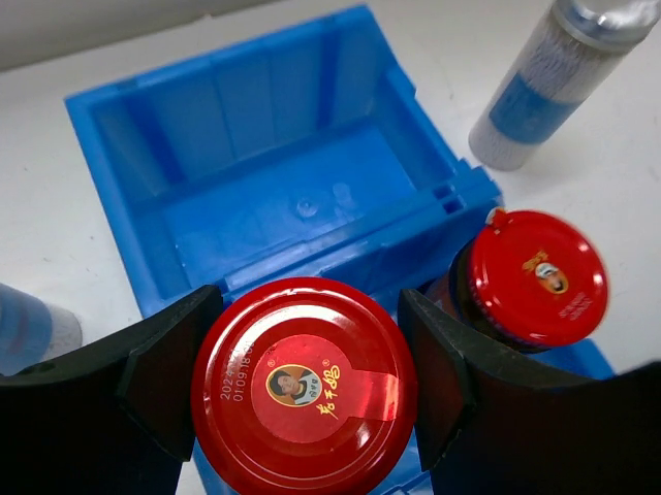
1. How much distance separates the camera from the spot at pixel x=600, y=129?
0.394 m
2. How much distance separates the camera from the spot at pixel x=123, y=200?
0.215 m
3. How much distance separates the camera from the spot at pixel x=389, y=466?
0.096 m
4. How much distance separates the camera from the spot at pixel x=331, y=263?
0.209 m
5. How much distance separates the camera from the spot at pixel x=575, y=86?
0.270 m
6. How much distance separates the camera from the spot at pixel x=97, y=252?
0.319 m
